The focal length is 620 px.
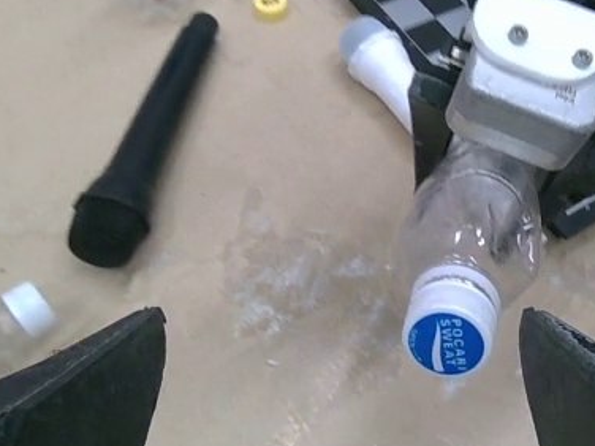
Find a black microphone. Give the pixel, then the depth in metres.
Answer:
[151,138], 0.445 metres

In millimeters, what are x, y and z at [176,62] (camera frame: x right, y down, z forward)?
(-92, -123, 487)

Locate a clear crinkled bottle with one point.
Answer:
[483,204]

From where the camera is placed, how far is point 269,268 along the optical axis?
42.8cm

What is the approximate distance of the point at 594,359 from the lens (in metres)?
0.102

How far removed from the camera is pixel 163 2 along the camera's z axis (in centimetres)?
53.9

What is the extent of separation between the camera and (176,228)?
0.444 metres

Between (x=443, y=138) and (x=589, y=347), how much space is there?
166mm

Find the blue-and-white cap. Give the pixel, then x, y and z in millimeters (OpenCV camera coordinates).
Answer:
(451, 328), at (49, 33, 192)

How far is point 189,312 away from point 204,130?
151 millimetres

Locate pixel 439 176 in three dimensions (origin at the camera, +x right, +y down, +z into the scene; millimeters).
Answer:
(57, -19, 244)

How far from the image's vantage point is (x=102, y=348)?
120mm

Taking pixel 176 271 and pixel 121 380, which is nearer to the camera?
pixel 121 380

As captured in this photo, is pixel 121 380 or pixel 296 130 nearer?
pixel 121 380

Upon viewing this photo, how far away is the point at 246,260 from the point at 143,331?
0.293m

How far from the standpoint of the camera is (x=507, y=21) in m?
0.174

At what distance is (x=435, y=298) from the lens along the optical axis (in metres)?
0.196

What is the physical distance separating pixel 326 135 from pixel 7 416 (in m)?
0.415

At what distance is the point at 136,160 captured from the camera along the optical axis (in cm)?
43.0

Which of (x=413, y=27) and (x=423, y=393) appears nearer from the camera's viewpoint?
(x=423, y=393)
